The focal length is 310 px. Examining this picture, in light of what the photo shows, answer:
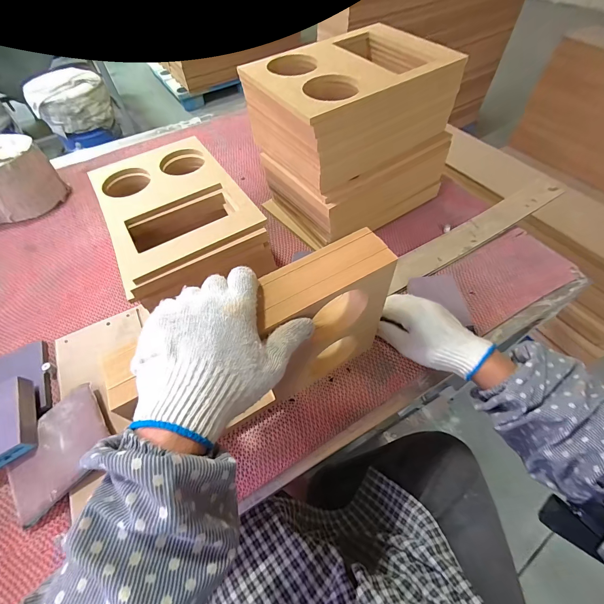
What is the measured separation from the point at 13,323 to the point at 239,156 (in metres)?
0.56

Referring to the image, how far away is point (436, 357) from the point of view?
0.38 meters

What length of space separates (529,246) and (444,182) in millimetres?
202

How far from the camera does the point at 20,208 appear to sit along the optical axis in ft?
2.06

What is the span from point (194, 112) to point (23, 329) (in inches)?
82.74

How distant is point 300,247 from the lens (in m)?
0.60

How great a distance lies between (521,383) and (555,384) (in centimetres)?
4.4

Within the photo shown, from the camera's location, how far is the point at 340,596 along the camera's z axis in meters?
0.38

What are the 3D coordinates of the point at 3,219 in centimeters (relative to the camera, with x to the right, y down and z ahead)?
(-61.0, -16.9, 63.1)

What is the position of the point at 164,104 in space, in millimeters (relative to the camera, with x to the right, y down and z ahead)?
(-935, -1340, 2096)

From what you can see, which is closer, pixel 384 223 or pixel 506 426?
pixel 506 426

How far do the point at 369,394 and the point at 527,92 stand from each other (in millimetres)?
1663

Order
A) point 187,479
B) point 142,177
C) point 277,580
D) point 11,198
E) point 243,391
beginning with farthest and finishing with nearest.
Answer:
point 11,198 → point 142,177 → point 277,580 → point 243,391 → point 187,479

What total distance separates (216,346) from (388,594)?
0.40 m

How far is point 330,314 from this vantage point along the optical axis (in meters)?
0.37

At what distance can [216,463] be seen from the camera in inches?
7.66

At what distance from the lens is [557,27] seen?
115.4 centimetres

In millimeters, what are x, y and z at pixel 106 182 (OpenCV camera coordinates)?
(-318, -195, 501)

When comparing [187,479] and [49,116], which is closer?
[187,479]

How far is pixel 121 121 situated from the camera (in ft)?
6.11

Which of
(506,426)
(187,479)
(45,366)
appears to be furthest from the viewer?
(45,366)

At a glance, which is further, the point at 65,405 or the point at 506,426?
the point at 65,405

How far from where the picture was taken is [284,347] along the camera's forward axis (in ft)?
0.87
